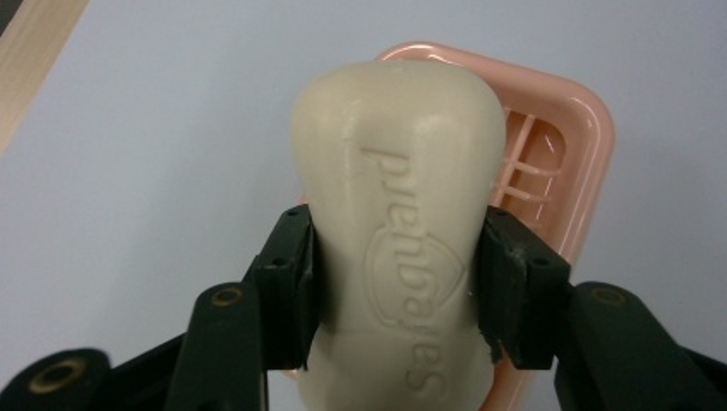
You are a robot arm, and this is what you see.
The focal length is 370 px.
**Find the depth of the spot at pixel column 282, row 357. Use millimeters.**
74 mm.

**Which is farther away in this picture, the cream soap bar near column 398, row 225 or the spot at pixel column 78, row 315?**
The spot at pixel column 78, row 315.

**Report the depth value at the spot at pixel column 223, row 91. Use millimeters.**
191 mm.

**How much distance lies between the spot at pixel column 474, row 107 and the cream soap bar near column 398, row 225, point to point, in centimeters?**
2.9 cm.

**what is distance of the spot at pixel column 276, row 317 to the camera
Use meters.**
0.072 m.

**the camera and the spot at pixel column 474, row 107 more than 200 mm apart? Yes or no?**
No.

